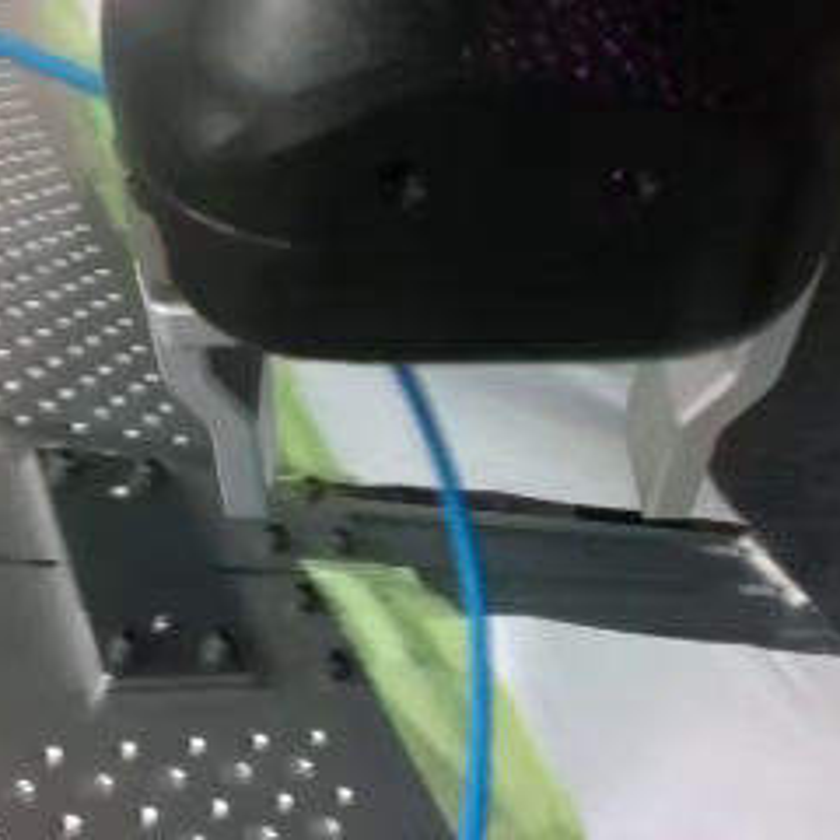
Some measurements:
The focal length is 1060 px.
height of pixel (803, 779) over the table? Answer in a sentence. Its height is 0.0 centimetres.
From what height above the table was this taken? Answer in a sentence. The camera is at 21.8 centimetres.
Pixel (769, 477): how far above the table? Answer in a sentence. It's 3.1 centimetres up.
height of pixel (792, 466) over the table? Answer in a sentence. It's 4.6 centimetres up.
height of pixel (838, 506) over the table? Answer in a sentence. Its height is 4.8 centimetres.
